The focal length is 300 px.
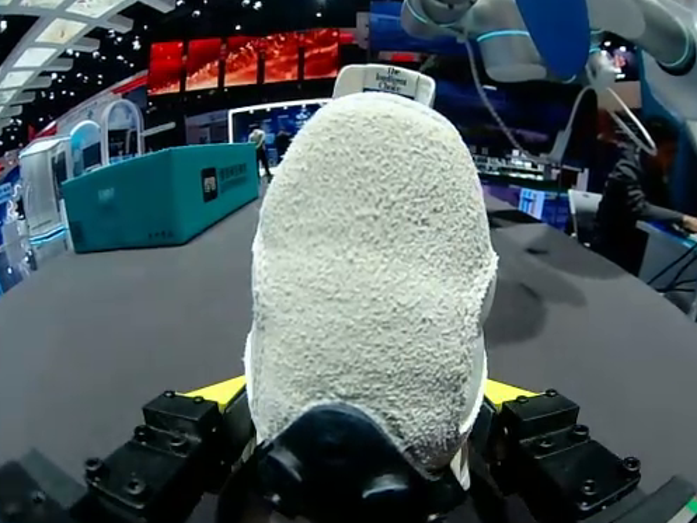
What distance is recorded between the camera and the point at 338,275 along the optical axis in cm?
5.7

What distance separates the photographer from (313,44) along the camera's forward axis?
4.400 meters

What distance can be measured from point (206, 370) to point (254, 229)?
0.312 metres

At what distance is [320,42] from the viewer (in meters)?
4.401

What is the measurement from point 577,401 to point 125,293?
1.267 feet

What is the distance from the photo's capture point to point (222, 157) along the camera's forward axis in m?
0.491

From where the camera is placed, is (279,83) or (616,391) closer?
(616,391)

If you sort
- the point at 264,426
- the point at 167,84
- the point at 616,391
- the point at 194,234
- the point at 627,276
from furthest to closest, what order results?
the point at 167,84 → the point at 194,234 → the point at 627,276 → the point at 616,391 → the point at 264,426

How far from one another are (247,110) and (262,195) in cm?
509.4

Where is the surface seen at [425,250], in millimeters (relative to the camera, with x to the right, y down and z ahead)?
(15, -2, 55)

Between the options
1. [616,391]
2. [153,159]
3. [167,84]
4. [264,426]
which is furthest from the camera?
[167,84]

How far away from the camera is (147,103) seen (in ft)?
14.558

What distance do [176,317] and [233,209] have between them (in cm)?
38.9

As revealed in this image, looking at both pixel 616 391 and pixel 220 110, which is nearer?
pixel 616 391

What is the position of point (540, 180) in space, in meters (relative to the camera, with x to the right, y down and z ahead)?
(1.773, -0.788, 2.282)

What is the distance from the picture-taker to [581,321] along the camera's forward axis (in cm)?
18.0

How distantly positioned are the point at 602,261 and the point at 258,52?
19.757ft

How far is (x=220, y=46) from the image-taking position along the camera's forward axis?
13.866 ft

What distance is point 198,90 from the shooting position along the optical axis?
451.4 cm

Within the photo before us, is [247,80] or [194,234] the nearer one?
[194,234]

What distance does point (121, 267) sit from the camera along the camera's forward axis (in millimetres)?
318

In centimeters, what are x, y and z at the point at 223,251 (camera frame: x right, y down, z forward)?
(-15.7, -1.3, 35.1)

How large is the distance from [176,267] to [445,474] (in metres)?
0.343
